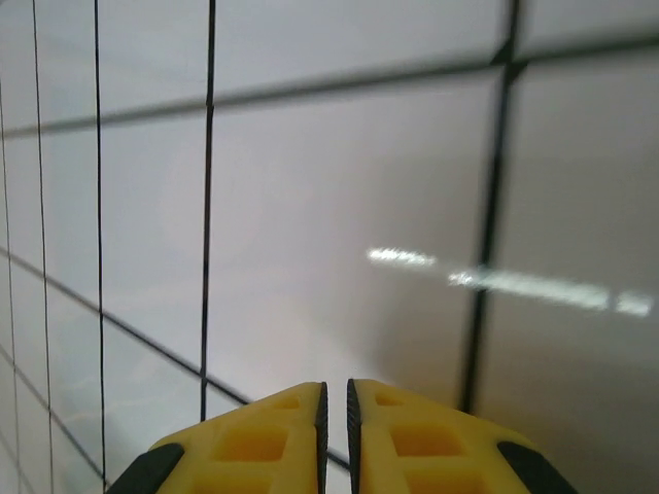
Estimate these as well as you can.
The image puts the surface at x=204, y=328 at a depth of 15.2 centimetres.
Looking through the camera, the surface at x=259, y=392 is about 13.3 centimetres away.
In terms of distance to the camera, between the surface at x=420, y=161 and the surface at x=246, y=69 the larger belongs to the surface at x=246, y=69.
